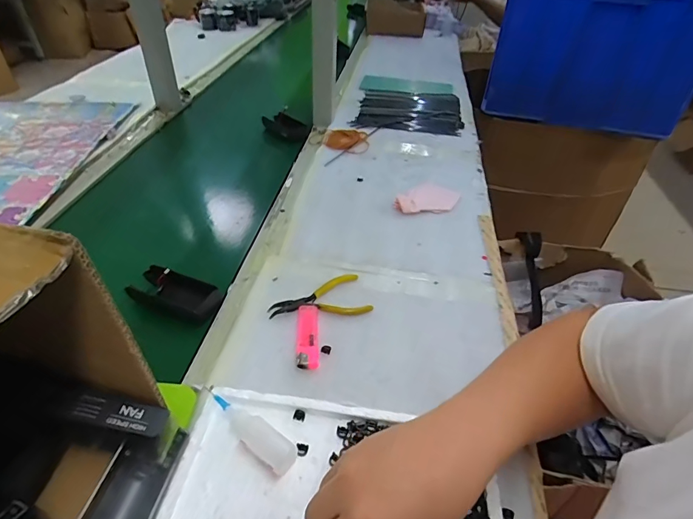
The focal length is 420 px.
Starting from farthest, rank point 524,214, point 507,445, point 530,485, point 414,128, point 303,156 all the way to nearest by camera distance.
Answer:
point 524,214, point 414,128, point 303,156, point 530,485, point 507,445

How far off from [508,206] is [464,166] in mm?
632

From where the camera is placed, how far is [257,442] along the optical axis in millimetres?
339

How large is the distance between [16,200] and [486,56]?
6.392ft

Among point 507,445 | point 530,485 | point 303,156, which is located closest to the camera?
point 507,445

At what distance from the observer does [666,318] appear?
0.918 ft

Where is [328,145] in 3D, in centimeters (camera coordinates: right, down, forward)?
(-3.4, -21.5, 78.3)

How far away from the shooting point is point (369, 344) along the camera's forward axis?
0.45 metres

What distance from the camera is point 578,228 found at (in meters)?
1.45

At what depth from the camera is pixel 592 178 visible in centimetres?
119.9

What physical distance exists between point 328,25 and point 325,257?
0.44m

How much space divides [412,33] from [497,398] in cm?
139.4

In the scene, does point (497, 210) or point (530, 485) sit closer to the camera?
point (530, 485)

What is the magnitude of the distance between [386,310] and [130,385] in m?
0.27

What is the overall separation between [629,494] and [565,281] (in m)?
0.88

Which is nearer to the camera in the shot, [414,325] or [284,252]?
[414,325]

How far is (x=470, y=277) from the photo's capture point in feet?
1.76

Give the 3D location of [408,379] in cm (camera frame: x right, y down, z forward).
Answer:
(6.3, 12.2, 42.6)

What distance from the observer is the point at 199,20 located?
4.564 ft

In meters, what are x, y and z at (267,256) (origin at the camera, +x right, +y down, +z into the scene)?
(-0.104, -0.004, 0.550)

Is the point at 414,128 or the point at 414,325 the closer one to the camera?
the point at 414,325

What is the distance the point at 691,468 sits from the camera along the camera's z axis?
206 millimetres

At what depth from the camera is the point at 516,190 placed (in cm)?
122.1
